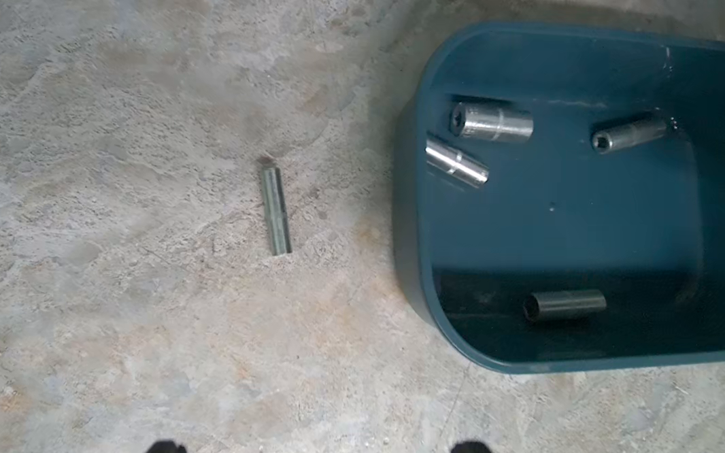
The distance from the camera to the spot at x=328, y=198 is 0.272 m.
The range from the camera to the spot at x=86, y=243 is 0.232 m.
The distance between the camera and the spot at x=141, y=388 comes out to 0.238 m.
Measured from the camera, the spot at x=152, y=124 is 0.245 m away.
